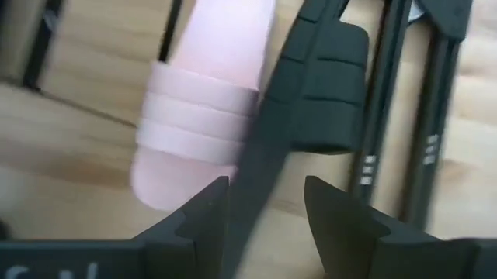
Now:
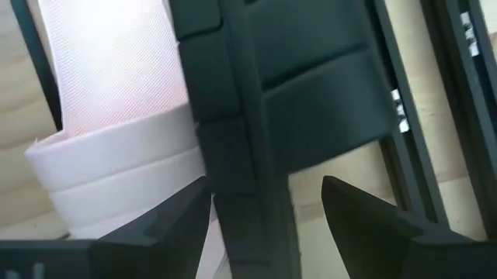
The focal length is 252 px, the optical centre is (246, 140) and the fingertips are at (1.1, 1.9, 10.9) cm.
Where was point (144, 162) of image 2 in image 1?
[208, 105]
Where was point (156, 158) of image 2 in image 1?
[215, 107]
